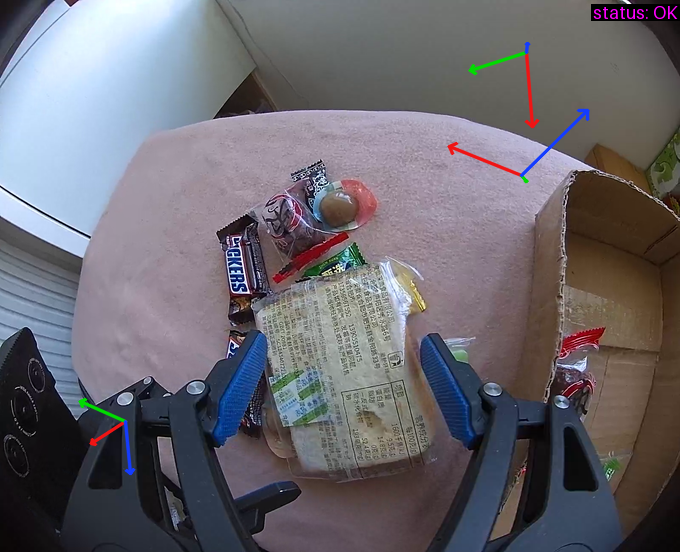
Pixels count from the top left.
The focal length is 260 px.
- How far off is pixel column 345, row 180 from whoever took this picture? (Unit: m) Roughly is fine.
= 0.18
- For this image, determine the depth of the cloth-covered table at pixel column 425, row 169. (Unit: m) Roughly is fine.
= 0.18
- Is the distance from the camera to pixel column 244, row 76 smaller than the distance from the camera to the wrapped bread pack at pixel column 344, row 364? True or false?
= false
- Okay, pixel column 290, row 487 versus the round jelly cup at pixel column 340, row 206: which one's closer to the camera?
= pixel column 290, row 487
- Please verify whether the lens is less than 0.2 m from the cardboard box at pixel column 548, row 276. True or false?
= true
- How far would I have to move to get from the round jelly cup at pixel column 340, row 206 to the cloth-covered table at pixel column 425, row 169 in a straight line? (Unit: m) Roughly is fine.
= 0.07
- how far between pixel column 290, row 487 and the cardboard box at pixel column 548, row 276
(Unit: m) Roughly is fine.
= 0.15
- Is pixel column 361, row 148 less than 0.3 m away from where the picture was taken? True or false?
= true
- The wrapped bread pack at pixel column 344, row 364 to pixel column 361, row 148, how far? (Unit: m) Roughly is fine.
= 0.17
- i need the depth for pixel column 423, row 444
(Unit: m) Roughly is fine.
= 0.10
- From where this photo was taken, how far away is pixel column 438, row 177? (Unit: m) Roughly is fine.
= 0.17
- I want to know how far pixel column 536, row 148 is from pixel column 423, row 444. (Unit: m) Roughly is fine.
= 0.23
